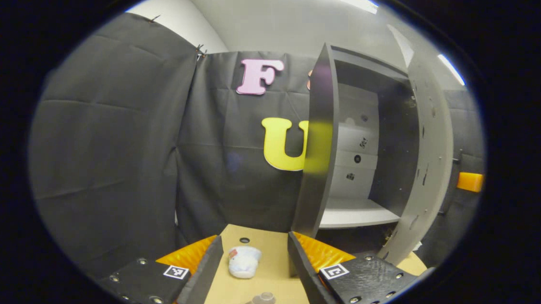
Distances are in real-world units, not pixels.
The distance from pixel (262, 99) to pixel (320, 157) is 59.7 cm.
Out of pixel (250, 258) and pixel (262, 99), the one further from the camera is pixel (262, 99).
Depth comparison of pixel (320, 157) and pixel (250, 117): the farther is pixel (250, 117).
